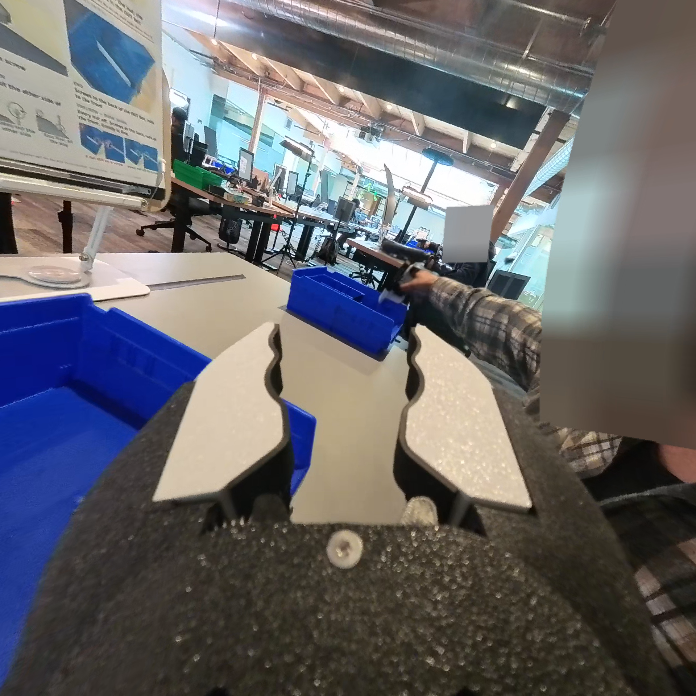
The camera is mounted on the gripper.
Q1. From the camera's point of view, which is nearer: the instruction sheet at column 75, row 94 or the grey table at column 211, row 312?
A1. The instruction sheet.

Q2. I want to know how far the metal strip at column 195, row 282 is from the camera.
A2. 0.685 m.

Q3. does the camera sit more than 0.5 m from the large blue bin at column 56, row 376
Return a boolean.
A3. False

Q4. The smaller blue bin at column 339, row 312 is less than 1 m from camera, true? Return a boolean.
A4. True

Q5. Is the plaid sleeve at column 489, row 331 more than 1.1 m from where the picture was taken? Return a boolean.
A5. False

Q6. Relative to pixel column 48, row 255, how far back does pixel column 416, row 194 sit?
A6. 2.216 m.

